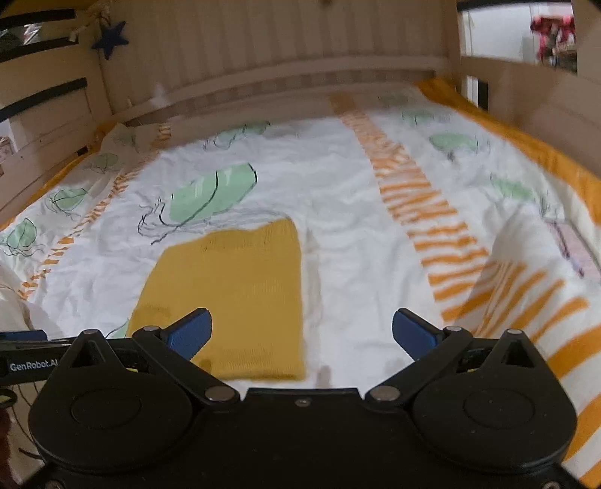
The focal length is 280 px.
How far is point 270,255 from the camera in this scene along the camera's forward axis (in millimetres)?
324

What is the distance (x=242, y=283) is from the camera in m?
0.296

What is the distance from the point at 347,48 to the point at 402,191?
1.029 meters

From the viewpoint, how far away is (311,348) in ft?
0.811

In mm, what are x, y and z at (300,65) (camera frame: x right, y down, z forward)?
(-13, -825, 1103)

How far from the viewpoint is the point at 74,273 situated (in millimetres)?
424

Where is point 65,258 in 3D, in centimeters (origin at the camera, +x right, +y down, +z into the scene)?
(-55.5, 3.1, 47.8)

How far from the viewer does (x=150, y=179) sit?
775 millimetres

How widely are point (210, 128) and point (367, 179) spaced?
0.883 m

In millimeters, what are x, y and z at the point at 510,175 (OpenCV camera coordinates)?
(424, -142, 446)

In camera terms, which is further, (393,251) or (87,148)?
(87,148)

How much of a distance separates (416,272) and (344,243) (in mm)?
107

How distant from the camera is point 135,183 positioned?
2.521ft

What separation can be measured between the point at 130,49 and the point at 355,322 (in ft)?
5.478

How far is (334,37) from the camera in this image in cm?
104.1

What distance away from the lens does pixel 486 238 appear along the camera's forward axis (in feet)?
1.050

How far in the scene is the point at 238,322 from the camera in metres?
0.258

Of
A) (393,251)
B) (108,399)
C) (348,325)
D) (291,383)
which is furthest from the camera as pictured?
(393,251)

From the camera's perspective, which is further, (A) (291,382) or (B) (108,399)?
(A) (291,382)

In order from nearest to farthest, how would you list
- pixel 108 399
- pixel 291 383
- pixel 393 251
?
pixel 108 399 < pixel 291 383 < pixel 393 251

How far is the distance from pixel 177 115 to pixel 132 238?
1.045m

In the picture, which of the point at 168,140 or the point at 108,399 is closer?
the point at 108,399

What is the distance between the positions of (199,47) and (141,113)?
1.534 ft
